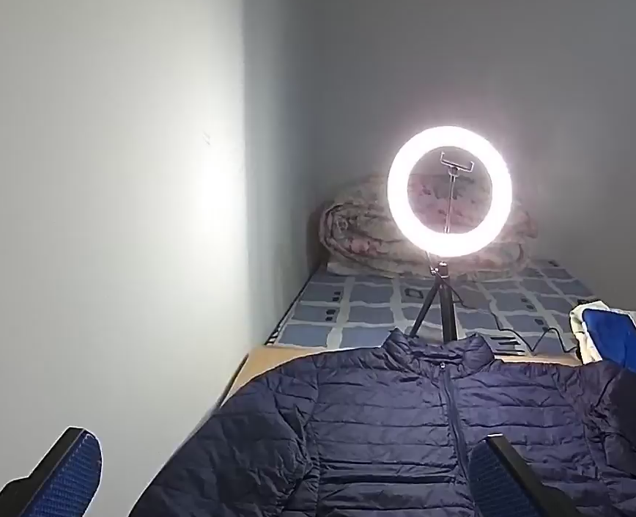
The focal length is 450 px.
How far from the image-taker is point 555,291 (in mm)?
1379

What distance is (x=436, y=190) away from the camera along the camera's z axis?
90.0cm

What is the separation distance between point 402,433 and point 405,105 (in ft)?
4.848

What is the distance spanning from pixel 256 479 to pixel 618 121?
202.1 centimetres

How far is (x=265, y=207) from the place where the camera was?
1013mm

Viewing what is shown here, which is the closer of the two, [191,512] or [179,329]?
[191,512]

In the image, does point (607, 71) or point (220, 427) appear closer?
point (220, 427)

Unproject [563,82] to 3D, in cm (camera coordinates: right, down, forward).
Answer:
(106.5, -78.0, 165.0)

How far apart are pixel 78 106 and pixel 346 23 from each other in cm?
164.2

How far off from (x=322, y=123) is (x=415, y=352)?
1237 mm

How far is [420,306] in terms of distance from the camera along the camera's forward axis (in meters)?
1.233

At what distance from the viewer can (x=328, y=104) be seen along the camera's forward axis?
5.992 feet

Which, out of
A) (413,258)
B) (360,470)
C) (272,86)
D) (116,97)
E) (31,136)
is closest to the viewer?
(31,136)

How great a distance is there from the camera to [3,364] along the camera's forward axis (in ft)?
0.973

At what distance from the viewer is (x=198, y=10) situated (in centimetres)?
62.7

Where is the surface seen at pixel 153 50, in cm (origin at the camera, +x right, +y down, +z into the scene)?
(-20.3, -27.3, 51.1)

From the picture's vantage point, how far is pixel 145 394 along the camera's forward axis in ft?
1.713

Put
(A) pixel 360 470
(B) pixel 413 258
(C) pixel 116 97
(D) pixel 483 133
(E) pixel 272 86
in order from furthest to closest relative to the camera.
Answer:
(D) pixel 483 133, (B) pixel 413 258, (E) pixel 272 86, (A) pixel 360 470, (C) pixel 116 97

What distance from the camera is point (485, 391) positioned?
2.422 ft

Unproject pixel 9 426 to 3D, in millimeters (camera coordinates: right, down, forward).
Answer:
(-258, 135, 295)

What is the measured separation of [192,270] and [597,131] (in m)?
1.839

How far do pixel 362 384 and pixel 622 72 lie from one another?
6.129 feet

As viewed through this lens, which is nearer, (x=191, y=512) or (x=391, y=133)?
(x=191, y=512)
